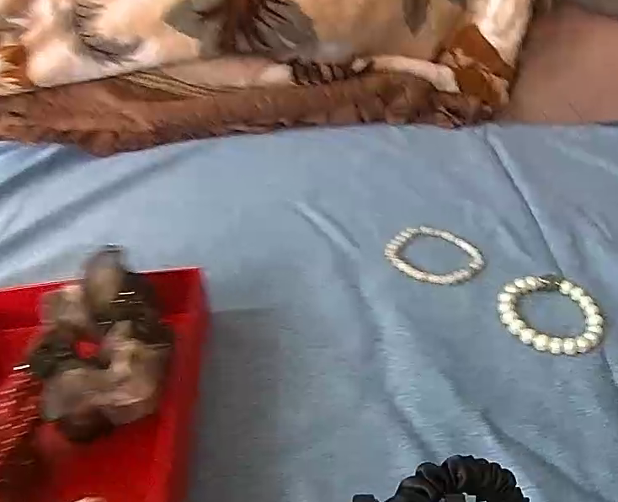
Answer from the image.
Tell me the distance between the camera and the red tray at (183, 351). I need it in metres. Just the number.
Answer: 0.253
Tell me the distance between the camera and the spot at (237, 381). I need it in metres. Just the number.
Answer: 0.279
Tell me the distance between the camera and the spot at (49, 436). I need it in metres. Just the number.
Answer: 0.248
